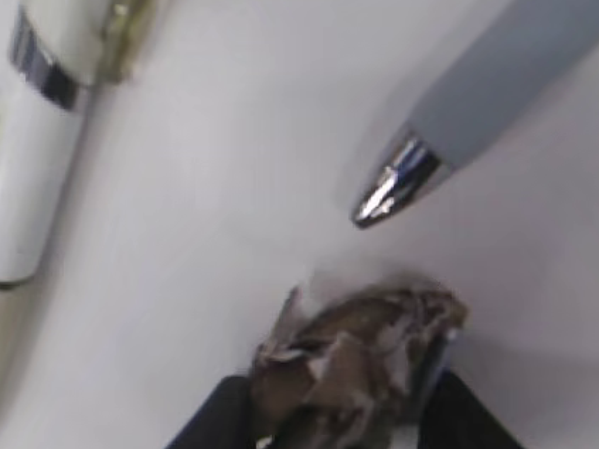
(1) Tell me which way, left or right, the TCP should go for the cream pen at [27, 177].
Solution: The answer is left.
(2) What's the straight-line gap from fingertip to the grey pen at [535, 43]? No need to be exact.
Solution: Around 7 cm to the grey pen at [535, 43].
